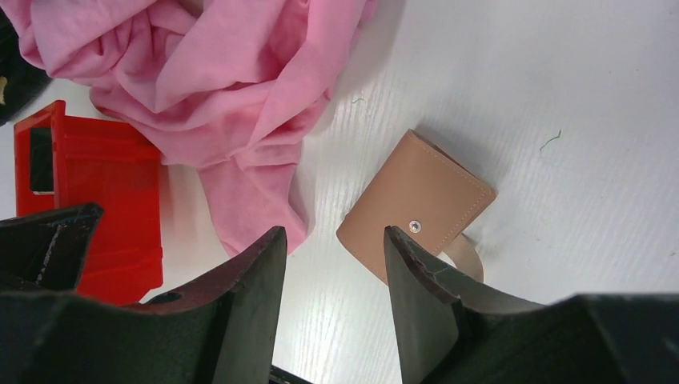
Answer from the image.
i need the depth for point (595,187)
22.5 cm
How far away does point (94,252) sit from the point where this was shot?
27.4 cm
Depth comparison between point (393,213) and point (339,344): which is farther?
point (339,344)
